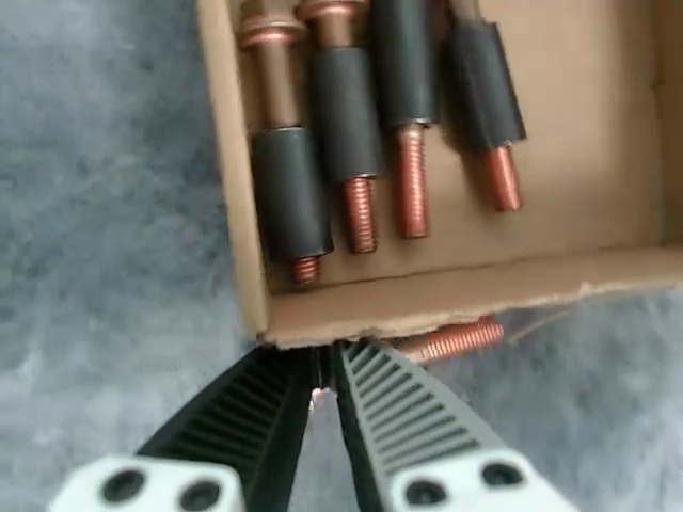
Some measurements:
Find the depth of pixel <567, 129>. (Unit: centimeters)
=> 17.2 cm
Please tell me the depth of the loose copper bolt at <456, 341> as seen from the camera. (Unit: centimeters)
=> 14.3 cm
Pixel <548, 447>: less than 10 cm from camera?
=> nope
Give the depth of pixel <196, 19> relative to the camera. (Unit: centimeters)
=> 14.7 cm
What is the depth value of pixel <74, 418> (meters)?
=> 0.136 m
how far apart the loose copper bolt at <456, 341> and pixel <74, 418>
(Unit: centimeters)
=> 11.1 cm
